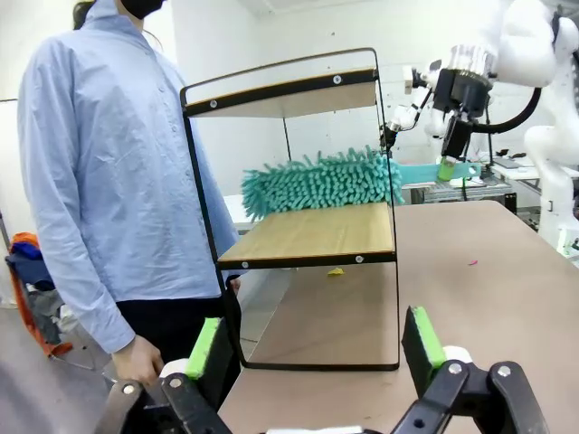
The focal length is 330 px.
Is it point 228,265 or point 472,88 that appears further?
point 472,88

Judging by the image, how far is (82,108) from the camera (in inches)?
16.68

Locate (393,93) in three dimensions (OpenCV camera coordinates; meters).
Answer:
(1.104, -1.363, 3.178)

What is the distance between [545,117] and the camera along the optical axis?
9.116ft

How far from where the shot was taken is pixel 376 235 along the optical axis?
370 millimetres

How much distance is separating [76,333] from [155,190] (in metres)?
2.285

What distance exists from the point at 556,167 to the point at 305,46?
10.073ft

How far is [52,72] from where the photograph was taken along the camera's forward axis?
373 mm

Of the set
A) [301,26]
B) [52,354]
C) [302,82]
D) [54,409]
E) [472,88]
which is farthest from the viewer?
[301,26]

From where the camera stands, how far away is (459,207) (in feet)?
3.162

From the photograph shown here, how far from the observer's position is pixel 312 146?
11.533 ft

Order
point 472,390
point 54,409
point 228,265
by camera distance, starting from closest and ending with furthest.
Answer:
point 472,390 < point 228,265 < point 54,409

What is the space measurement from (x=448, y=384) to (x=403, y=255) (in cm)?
64.2

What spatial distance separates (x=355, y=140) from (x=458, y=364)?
350.1cm

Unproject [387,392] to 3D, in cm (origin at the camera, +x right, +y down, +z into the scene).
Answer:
(11.2, 19.6, 33.0)

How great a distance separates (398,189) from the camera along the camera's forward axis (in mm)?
519

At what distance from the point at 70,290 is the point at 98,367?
68.71 inches

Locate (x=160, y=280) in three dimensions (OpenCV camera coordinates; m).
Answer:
(-0.224, 0.102, 0.533)

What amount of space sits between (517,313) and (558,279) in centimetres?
15.4

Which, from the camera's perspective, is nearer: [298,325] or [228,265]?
[228,265]

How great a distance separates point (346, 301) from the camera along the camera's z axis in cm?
54.8

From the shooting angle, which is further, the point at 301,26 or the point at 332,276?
the point at 301,26

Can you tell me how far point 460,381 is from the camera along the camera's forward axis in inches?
3.23
